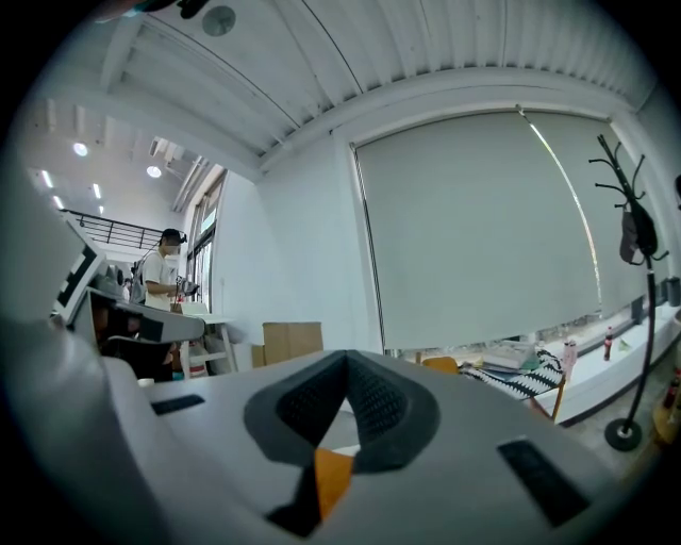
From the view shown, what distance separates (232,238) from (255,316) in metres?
1.157

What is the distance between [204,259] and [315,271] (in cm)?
386.1

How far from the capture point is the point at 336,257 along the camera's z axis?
1098 mm

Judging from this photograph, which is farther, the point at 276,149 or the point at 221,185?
the point at 221,185

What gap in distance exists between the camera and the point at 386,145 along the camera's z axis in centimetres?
119.9

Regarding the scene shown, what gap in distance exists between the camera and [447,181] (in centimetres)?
96.2

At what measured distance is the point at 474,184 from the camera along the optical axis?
0.871 metres

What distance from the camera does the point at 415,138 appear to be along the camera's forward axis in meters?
1.081

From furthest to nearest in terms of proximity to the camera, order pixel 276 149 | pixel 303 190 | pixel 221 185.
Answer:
pixel 221 185 → pixel 276 149 → pixel 303 190

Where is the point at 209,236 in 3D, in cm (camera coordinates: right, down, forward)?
(-328.0, -87.4, 314.5)

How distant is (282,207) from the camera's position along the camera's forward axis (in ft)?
4.686

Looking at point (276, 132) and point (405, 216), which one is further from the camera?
point (276, 132)

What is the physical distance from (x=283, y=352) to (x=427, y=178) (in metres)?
1.771

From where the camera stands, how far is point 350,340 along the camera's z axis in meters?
0.996

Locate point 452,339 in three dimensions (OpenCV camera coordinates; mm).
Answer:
(690, 424, 882)

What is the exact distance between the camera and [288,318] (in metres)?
1.249

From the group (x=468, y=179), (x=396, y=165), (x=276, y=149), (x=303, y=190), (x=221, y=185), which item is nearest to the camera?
(x=468, y=179)

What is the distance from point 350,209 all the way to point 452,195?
0.735 meters

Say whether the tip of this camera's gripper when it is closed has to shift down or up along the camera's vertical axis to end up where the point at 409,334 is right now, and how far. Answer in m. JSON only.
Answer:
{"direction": "down", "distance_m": 0.366}

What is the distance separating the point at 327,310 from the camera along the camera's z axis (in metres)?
1.095

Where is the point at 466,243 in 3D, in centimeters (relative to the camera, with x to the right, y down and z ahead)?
(78.5, -19.4, 89.1)

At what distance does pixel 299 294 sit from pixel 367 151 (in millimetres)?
1415

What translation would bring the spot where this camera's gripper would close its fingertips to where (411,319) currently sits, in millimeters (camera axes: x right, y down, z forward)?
(450, 262, 912)

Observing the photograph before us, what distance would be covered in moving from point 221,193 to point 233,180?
46.2cm

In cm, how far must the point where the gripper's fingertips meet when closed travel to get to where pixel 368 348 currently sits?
90.4

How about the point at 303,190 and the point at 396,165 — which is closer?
the point at 396,165

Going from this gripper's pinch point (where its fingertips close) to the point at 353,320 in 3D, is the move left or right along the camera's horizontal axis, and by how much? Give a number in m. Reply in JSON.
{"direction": "right", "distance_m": 0.059}
